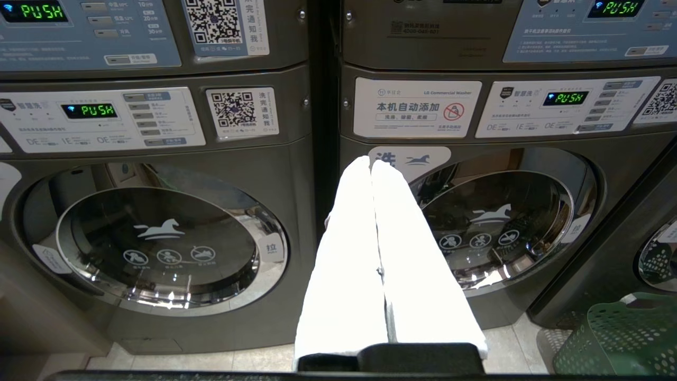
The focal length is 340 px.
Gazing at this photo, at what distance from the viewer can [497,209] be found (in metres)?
0.78

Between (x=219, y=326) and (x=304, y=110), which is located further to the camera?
(x=219, y=326)

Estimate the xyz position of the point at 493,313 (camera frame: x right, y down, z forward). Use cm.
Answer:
(50.9, 39.4, 114.6)

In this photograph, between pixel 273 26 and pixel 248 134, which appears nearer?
pixel 273 26

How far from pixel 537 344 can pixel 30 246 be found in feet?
4.99

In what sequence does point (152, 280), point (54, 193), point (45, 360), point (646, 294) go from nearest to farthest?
1. point (54, 193)
2. point (152, 280)
3. point (646, 294)
4. point (45, 360)

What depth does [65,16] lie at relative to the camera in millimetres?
409

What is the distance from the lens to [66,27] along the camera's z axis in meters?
0.42

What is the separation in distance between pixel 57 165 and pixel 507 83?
734mm

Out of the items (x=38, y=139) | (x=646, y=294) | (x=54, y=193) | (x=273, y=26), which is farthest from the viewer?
(x=646, y=294)

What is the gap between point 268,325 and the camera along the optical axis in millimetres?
1068

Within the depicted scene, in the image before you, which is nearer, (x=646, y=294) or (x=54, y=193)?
(x=54, y=193)

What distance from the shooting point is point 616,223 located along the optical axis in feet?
2.83

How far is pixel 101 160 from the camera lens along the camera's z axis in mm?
567

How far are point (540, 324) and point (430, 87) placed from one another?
114.7 centimetres

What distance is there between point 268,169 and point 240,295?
1.454 feet

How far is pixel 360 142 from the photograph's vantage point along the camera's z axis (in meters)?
0.60

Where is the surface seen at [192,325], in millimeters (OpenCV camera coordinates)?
(-433, 385, 1015)

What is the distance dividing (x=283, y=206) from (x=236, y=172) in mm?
130

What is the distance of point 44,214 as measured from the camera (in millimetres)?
668

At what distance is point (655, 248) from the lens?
2.935ft

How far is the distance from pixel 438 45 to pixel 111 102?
0.47 meters

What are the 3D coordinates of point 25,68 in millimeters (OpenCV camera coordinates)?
(-409, -164, 448)
